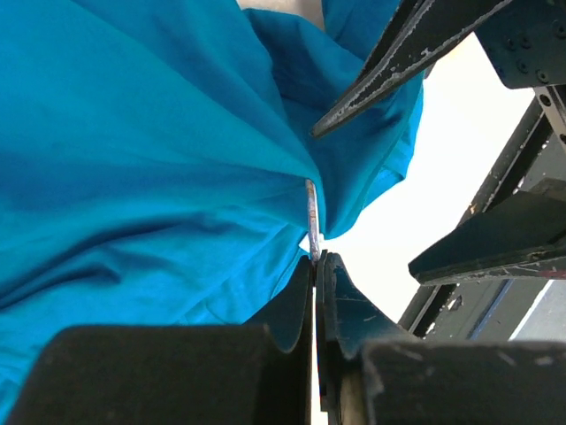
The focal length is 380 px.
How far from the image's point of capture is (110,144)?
0.706ft

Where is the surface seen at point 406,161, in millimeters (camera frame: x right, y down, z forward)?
(90, -37, 270)

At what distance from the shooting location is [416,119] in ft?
0.855

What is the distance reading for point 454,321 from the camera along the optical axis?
0.366 m

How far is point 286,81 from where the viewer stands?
0.224 metres

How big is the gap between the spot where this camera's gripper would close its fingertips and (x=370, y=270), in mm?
178

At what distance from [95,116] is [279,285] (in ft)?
0.542

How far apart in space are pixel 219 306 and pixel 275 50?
17.7 centimetres

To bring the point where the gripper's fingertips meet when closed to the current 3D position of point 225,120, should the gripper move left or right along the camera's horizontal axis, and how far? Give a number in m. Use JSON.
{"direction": "left", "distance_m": 0.044}

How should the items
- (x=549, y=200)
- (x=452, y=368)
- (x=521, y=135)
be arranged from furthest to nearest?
(x=521, y=135)
(x=549, y=200)
(x=452, y=368)

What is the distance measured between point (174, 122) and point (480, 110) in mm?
227

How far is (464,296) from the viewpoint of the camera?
1.174ft

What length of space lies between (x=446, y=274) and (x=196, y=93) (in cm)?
14.9

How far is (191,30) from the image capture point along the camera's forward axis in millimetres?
197

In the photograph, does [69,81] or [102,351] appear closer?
[102,351]

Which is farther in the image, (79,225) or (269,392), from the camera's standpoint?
(79,225)

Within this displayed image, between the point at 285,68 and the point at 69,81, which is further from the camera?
the point at 285,68

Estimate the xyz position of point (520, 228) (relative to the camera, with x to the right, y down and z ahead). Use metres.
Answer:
(0.096, 0.007, 0.145)

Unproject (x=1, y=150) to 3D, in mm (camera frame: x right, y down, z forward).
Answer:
(-144, -32, 211)

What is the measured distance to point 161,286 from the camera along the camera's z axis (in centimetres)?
24.8

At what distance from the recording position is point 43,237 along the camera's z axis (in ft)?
0.754

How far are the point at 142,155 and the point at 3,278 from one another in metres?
0.108

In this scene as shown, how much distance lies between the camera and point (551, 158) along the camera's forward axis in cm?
32.2

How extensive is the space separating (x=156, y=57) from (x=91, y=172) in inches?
2.90

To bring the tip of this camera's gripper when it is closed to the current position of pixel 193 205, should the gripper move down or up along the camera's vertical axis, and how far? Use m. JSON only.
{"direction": "up", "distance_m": 0.023}

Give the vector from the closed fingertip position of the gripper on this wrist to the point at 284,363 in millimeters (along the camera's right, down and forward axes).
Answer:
(-15, -2, -105)

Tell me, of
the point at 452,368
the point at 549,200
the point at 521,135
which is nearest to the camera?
the point at 452,368
